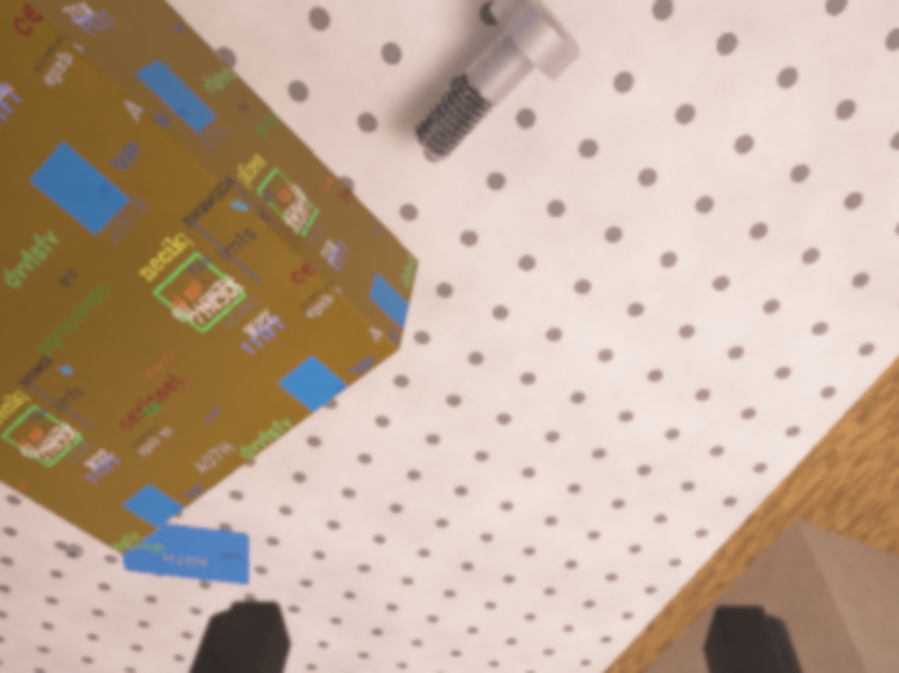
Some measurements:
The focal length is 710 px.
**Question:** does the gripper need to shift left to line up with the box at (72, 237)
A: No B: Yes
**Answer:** B

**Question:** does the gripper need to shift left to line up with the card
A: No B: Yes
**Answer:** B

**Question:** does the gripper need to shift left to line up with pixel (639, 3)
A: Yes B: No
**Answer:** B

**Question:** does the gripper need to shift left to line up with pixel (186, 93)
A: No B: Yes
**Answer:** B

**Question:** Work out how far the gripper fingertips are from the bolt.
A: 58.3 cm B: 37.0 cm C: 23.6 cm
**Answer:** C

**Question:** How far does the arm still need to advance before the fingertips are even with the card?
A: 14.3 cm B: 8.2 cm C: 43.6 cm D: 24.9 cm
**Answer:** D

